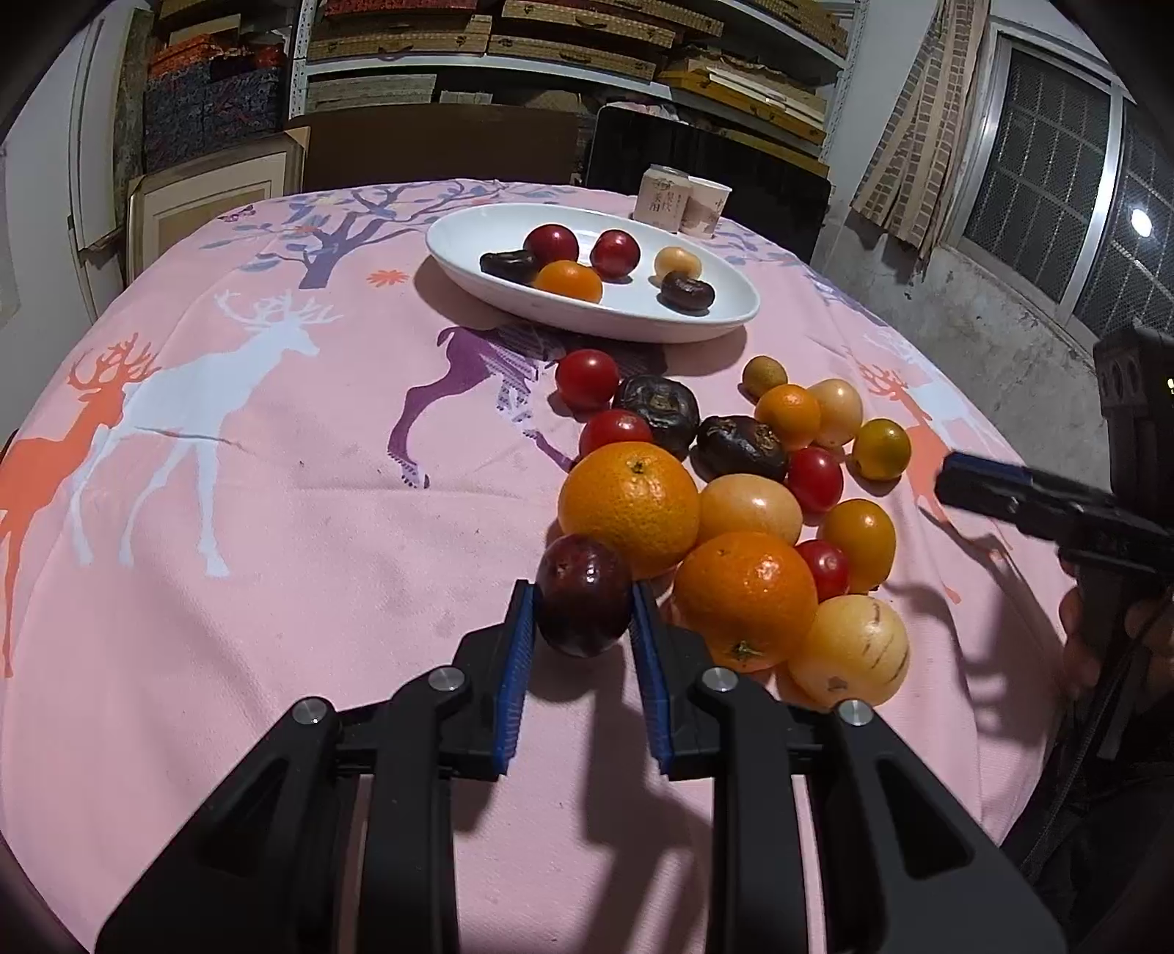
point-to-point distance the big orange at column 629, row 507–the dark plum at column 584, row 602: 0.036 metres
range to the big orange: 0.132 metres
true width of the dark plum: 0.023 metres
